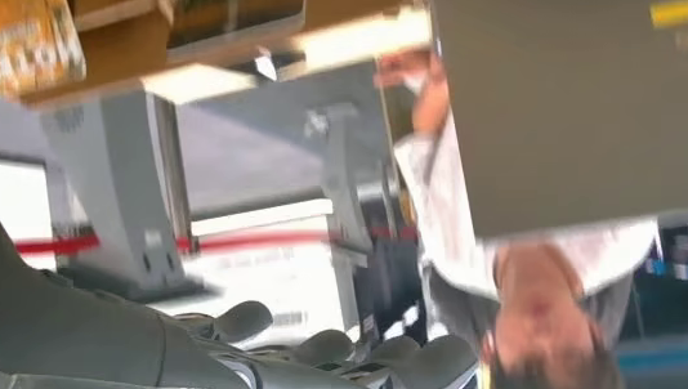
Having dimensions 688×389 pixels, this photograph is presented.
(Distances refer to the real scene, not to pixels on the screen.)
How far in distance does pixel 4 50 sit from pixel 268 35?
0.12 meters

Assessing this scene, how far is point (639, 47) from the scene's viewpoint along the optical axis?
15.02 inches

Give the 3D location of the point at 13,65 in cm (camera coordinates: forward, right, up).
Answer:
(23.9, -14.3, 5.6)

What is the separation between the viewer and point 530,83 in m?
0.39

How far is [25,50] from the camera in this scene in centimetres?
23.6

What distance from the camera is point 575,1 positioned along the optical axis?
405 millimetres

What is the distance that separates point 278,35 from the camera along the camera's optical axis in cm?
20.7

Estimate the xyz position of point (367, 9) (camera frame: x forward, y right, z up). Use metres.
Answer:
(0.230, 0.010, 0.076)

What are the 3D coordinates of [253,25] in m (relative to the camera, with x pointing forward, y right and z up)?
(0.203, -0.033, 0.061)

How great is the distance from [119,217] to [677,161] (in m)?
1.25

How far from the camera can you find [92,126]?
1424 millimetres

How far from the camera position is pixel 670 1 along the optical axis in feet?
1.27

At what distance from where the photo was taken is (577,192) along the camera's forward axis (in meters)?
0.36

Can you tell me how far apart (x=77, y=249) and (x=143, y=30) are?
1314 millimetres

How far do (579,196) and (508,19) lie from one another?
0.14 metres

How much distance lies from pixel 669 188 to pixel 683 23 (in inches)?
4.74

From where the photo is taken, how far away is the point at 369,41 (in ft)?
2.14

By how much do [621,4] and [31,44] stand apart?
1.221ft

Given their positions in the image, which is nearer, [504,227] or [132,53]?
[132,53]
